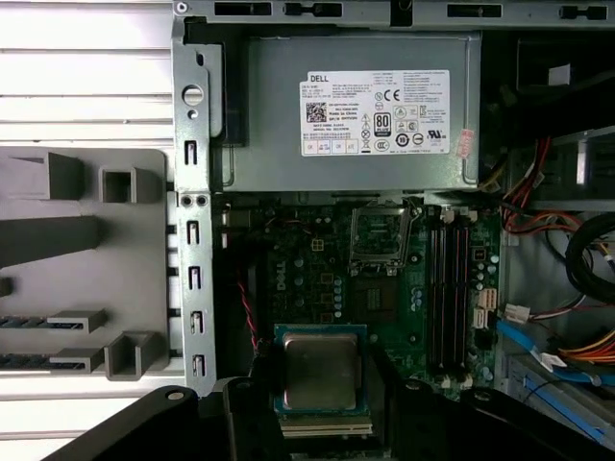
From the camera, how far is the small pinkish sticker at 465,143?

19.9 centimetres

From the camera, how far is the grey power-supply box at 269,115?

19.4 centimetres

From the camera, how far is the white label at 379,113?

19.6 centimetres

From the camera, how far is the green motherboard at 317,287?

34.6 centimetres

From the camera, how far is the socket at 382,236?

34.4 centimetres

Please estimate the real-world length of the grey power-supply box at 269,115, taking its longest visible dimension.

12.0 centimetres

